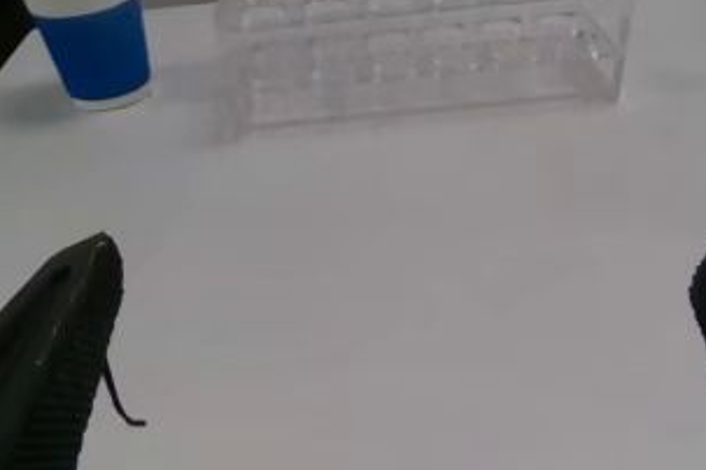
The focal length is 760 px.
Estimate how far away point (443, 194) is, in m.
0.40
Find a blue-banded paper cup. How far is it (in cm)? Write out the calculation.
Position in the image: (87, 3)
Edges: (44, 33), (143, 20)
Span in pixels = sqrt((143 - 44)**2 + (33 - 20)**2) = 100 px
Physical span ~ 6.2 cm
Depth = focal length * physical span / span in pixels = 760 * 6.2 / 100 = 47.1 cm
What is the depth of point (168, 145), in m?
0.47
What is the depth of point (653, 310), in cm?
31.8
